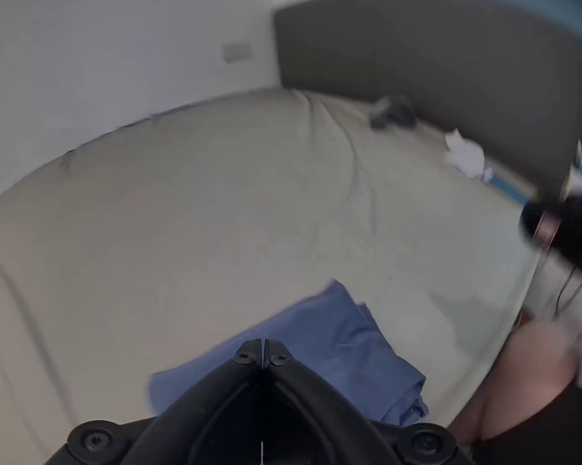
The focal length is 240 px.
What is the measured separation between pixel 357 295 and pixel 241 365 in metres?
0.225

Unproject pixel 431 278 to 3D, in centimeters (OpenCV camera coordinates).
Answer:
(19.4, 6.1, 29.4)

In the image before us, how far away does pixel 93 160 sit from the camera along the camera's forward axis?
2.397 feet

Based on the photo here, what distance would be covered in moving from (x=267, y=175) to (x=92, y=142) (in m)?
1.086

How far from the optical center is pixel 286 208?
413 mm

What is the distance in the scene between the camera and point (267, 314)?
268 mm

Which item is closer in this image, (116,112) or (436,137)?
(436,137)

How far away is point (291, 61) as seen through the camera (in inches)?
44.11

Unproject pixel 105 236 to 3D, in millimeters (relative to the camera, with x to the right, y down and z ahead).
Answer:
(-360, 7, 376)

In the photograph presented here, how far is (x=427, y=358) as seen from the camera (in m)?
0.217

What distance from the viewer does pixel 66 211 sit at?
1.509 feet

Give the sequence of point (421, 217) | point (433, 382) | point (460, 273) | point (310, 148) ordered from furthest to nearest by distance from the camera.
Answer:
1. point (310, 148)
2. point (421, 217)
3. point (460, 273)
4. point (433, 382)

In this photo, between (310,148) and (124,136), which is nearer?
(310,148)

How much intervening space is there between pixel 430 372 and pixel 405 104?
75.1cm

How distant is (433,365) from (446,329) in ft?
0.165

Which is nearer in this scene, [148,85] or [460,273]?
[460,273]

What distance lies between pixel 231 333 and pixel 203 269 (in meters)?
0.109

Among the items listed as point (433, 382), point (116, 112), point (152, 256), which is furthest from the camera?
point (116, 112)

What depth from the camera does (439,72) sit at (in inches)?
22.31

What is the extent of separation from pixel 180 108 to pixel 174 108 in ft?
0.109

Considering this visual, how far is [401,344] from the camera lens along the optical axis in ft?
0.762

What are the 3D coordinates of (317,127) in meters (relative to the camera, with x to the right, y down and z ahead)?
(0.088, -0.330, 0.713)

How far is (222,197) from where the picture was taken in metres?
0.450
